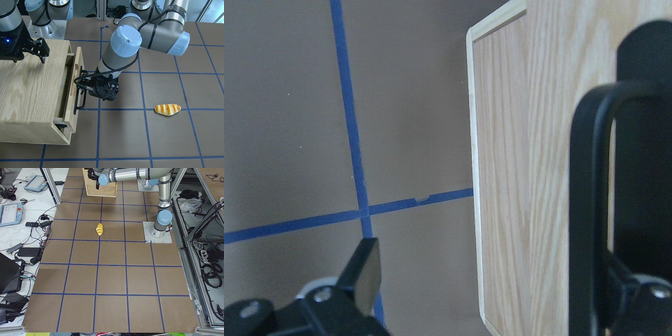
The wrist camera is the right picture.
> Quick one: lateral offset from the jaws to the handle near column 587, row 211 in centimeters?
3.5 cm to the right
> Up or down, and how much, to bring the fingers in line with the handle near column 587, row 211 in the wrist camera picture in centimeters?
3.3 cm up
